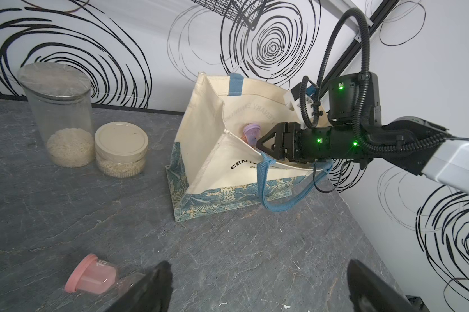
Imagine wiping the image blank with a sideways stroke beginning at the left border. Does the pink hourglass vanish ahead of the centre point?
yes
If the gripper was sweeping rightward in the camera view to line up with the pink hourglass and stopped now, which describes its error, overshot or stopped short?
overshot
